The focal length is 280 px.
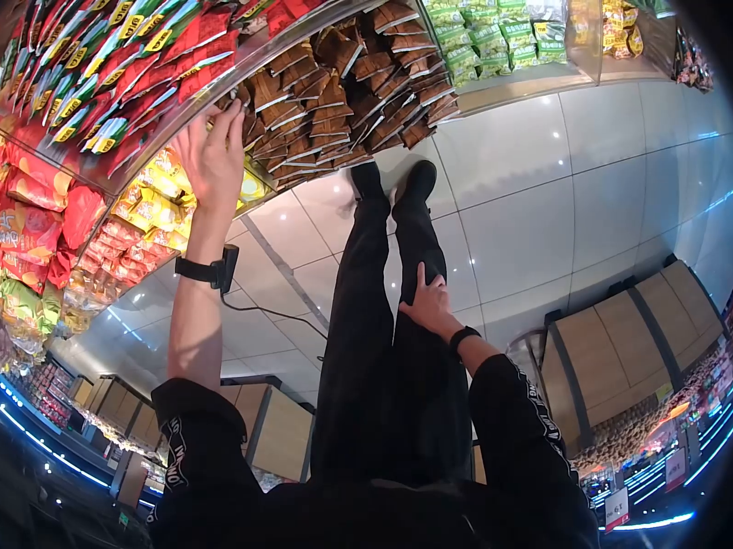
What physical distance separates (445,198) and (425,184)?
12.9 centimetres

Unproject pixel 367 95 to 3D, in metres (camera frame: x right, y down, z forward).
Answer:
(0.008, -0.227, 0.305)

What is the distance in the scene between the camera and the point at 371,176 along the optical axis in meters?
1.069

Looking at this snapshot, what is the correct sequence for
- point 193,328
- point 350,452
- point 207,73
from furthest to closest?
point 350,452 → point 193,328 → point 207,73

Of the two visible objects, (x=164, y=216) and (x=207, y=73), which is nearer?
(x=207, y=73)

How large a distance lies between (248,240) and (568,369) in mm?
1837

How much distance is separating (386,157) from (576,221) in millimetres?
992

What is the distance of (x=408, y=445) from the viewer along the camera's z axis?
0.419m

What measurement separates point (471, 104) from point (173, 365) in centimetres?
58.6

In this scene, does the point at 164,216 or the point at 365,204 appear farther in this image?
the point at 365,204

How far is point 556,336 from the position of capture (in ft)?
4.516

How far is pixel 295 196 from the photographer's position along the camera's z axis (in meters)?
1.168

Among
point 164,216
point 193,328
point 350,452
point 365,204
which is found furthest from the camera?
point 365,204

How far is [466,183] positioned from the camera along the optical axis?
1.054 metres

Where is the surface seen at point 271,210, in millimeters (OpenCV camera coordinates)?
(-427, -294, 1198)

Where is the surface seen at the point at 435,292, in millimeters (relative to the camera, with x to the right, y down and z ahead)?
(153, 41, 609)

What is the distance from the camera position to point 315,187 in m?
3.086

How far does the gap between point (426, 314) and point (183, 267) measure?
462 millimetres

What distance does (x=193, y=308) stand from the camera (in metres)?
0.288

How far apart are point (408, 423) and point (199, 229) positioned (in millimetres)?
452

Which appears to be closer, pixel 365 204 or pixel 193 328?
pixel 193 328

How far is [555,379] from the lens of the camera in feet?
4.321

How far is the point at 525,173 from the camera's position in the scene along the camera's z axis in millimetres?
986
